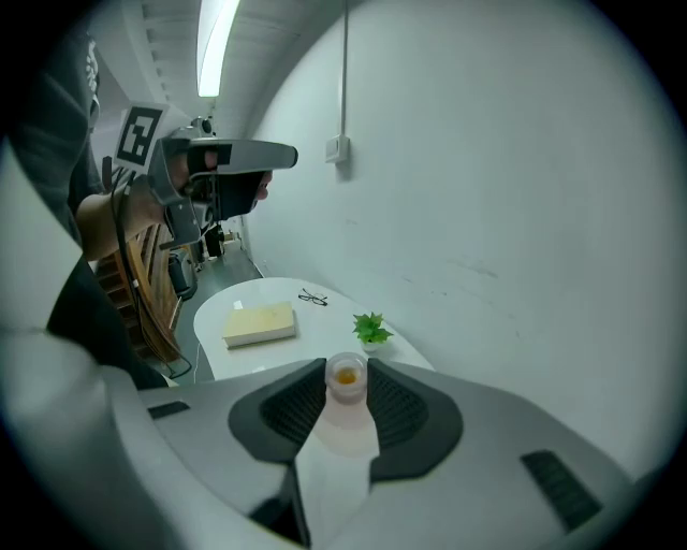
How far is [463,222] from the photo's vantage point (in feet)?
0.983

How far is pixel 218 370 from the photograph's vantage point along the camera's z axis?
33.6 centimetres

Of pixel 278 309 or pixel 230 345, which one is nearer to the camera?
pixel 230 345

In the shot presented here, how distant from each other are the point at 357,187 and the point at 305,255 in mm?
562

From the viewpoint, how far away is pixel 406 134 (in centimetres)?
33.2

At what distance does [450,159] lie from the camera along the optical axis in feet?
0.909

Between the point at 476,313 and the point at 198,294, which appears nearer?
the point at 476,313

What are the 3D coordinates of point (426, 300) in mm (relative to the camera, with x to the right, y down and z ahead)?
(224, 63, 412)

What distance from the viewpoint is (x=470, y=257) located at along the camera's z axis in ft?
0.994

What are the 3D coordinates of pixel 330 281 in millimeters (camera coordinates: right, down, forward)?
(-73, 23, 801)

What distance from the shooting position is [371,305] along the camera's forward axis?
59.7 cm

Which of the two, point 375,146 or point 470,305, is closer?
point 470,305

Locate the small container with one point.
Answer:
[346,378]

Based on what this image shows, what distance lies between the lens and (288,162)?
5.48 inches

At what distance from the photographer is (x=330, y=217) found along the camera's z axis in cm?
68.3

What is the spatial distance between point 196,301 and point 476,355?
315.4 centimetres

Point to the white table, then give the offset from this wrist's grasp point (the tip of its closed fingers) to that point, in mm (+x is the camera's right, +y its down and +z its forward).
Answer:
[280, 353], offset (-175, 165, 312)

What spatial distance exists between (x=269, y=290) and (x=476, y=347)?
0.835 meters

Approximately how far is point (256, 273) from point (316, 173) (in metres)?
2.876
